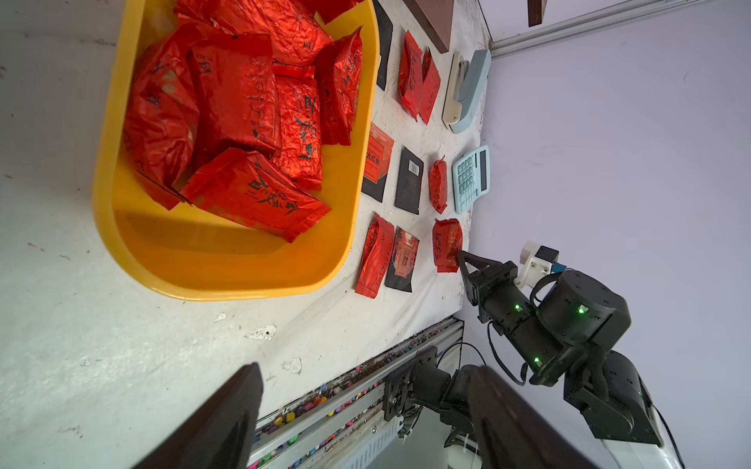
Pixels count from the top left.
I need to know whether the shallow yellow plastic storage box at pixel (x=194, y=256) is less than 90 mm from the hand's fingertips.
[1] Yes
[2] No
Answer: 2
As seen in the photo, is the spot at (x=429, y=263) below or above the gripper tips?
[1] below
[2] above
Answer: 2
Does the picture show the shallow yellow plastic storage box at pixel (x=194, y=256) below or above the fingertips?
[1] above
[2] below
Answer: 1
